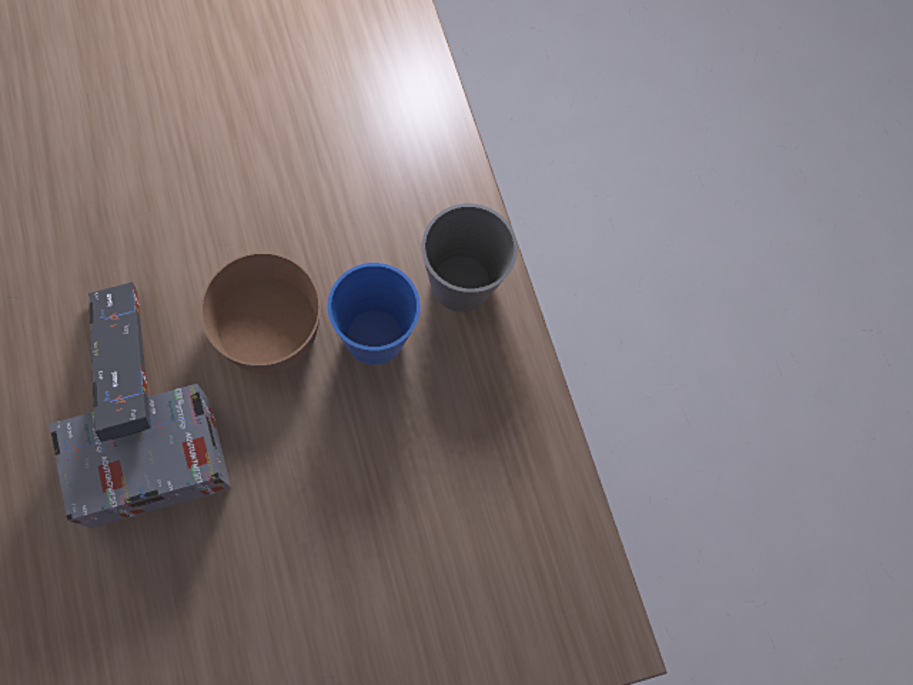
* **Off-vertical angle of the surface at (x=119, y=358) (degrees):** 62°
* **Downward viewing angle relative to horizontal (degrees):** 72°
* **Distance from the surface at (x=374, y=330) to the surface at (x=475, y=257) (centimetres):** 12 cm
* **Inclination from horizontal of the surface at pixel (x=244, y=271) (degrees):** 83°
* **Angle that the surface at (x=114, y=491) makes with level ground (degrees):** 0°
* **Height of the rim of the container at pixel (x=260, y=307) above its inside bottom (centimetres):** 5 cm
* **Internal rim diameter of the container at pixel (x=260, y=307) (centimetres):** 10 cm
